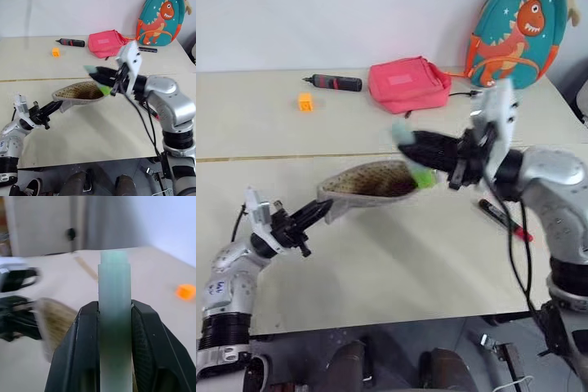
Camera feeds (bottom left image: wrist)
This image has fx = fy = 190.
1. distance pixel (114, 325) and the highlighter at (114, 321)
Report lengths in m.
0.002 m
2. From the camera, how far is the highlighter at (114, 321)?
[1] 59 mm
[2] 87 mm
[2] 87 mm
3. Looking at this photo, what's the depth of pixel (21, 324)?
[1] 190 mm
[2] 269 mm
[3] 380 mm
[2] 269 mm
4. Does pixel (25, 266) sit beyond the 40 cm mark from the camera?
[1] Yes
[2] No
[2] No
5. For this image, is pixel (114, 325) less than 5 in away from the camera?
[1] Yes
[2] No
[1] Yes
